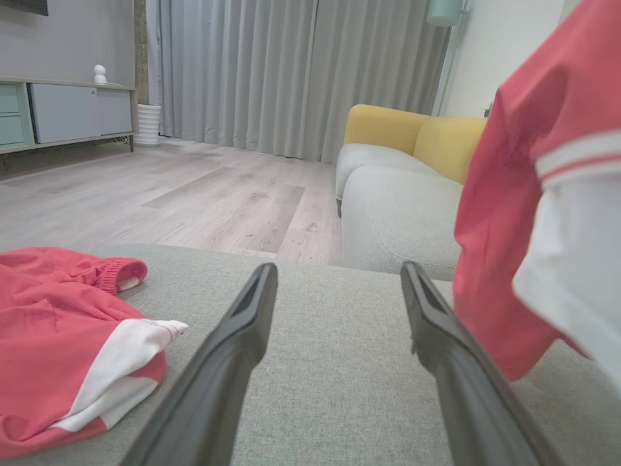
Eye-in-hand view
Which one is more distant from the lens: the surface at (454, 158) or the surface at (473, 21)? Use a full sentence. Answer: Depth comparison of the surface at (454, 158) and the surface at (473, 21): the farther is the surface at (473, 21).
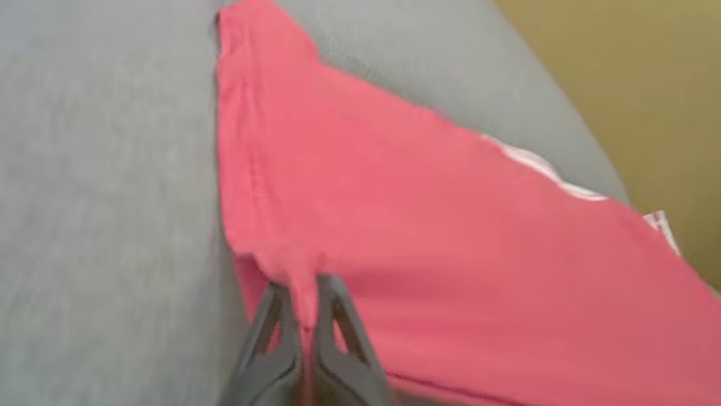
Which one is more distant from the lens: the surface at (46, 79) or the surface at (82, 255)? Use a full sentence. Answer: Depth comparison of the surface at (46, 79) and the surface at (82, 255): the farther is the surface at (46, 79).
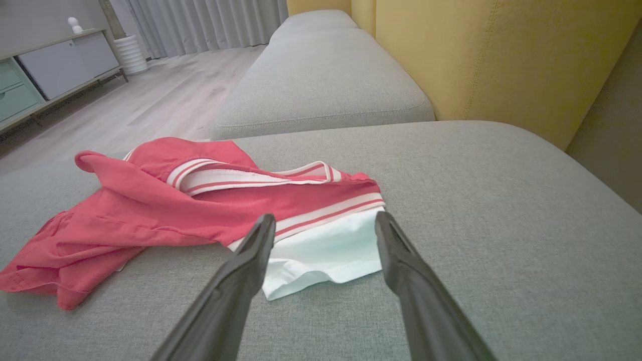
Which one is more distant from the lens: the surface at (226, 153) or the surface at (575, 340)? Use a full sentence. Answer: Depth comparison of the surface at (226, 153) and the surface at (575, 340): the farther is the surface at (226, 153).
